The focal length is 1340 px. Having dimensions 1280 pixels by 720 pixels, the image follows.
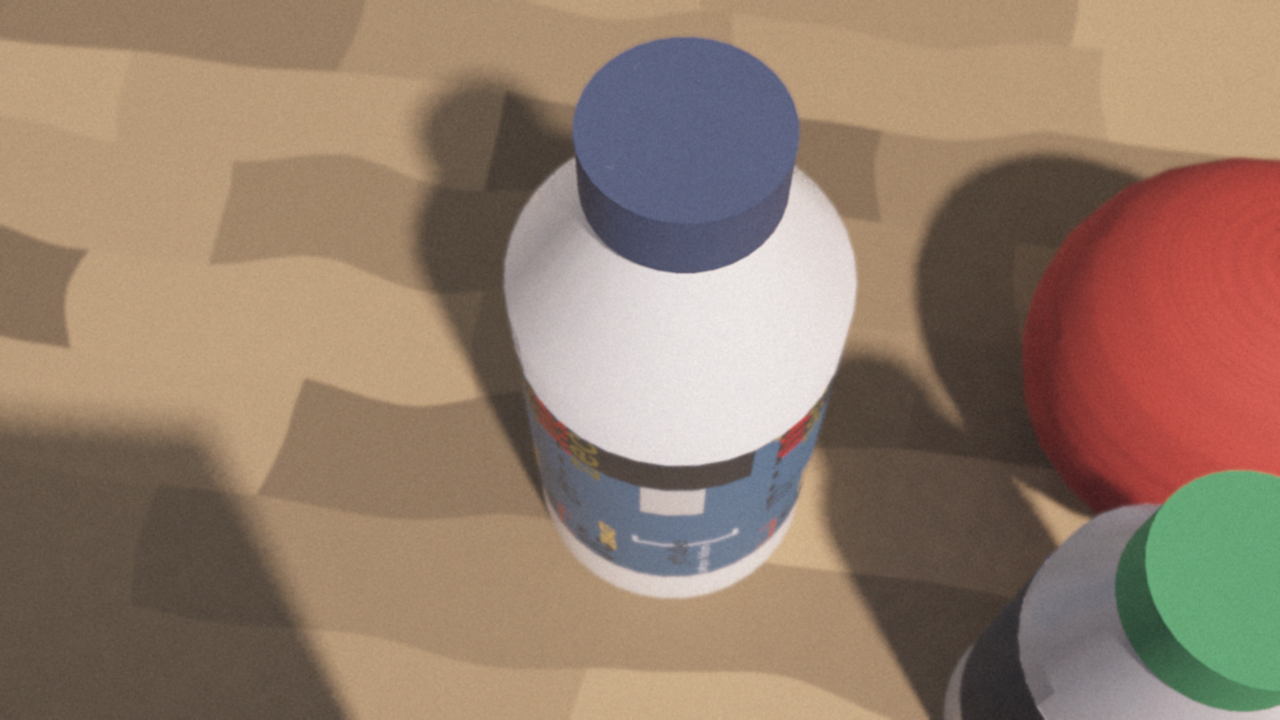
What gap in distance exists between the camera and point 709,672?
10.75 inches

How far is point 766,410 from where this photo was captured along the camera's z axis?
7.92 inches

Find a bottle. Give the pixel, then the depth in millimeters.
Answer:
[678,318], 189 millimeters

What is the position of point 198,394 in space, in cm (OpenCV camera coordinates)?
(-9.9, 0.8, 30.1)

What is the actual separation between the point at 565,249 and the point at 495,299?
0.387 feet

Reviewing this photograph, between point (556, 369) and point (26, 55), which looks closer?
point (556, 369)

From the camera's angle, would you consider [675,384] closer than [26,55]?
Yes

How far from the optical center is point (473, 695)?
271mm

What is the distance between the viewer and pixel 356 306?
1.018ft

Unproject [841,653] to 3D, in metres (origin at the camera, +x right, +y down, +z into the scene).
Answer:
(0.041, 0.060, 0.275)

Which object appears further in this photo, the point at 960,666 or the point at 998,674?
the point at 960,666

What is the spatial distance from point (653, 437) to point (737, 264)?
0.105 ft

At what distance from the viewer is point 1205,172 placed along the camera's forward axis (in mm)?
250

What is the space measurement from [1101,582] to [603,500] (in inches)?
3.32

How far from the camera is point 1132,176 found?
32.5 centimetres

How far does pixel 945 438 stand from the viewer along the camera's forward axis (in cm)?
29.5

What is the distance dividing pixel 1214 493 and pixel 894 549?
0.353 feet

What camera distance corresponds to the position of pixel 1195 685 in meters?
0.178
